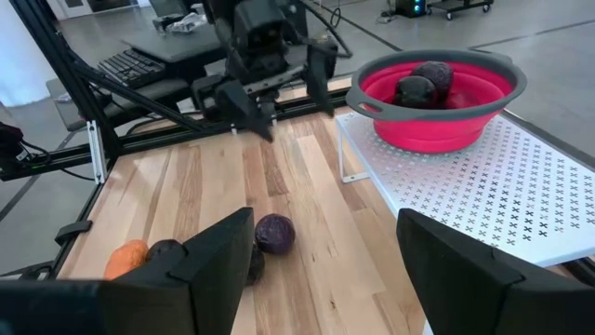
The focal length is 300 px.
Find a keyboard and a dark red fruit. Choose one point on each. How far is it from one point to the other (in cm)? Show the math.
Keyboard: pixel (133, 69), depth: about 104.1 cm
Dark red fruit: pixel (273, 232), depth: about 44.2 cm
Gap in the image plane: about 69.2 cm
Depth gap = 104.1 - 44.2 = 59.9 cm
Distance = sqrt(gap in the image plane^2 + depth gap^2) = sqrt(69.2^2 + 59.9^2) = 91.5 cm
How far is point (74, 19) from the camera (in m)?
5.926
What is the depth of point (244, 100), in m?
0.337
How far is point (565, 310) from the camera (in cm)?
4.6
